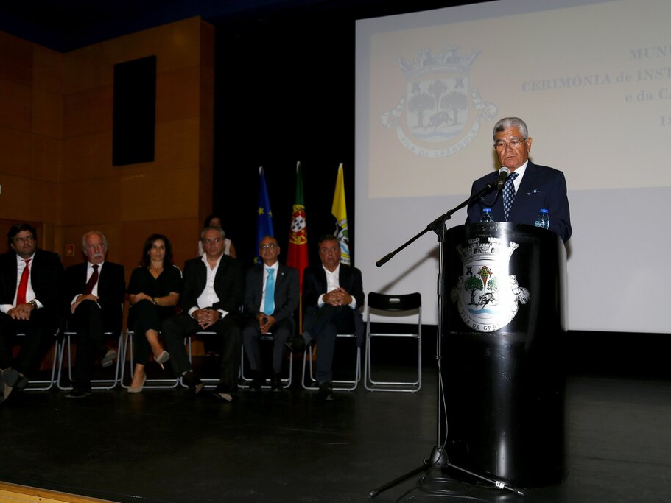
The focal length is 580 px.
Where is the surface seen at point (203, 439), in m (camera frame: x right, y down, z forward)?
(-0.70, 0.99, 3.08)

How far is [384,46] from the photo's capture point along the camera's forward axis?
564 cm

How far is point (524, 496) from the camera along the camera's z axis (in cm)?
215

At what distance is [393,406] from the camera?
393 centimetres

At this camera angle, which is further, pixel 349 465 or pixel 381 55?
pixel 381 55

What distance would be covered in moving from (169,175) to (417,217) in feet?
10.6

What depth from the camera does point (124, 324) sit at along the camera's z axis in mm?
7048

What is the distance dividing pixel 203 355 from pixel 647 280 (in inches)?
184

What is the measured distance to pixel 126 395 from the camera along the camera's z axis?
175 inches

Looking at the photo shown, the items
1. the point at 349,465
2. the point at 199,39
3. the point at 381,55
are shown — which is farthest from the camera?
the point at 199,39

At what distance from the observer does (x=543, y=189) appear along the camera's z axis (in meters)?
2.46

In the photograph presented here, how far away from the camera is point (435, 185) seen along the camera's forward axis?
534 cm

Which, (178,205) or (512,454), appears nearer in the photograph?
(512,454)

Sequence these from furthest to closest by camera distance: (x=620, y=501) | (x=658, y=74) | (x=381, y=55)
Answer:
(x=381, y=55) → (x=658, y=74) → (x=620, y=501)

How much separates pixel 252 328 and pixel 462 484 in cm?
262

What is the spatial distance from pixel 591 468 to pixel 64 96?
25.4 feet

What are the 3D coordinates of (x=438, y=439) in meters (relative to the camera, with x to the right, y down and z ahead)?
(0.41, 0.74, 2.30)

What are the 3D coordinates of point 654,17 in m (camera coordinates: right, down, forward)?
(2.53, -1.86, 4.58)

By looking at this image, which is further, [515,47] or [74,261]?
[74,261]

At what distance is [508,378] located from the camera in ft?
7.13

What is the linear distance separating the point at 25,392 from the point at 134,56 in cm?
443

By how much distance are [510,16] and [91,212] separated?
18.0ft

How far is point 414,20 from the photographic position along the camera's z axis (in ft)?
18.1
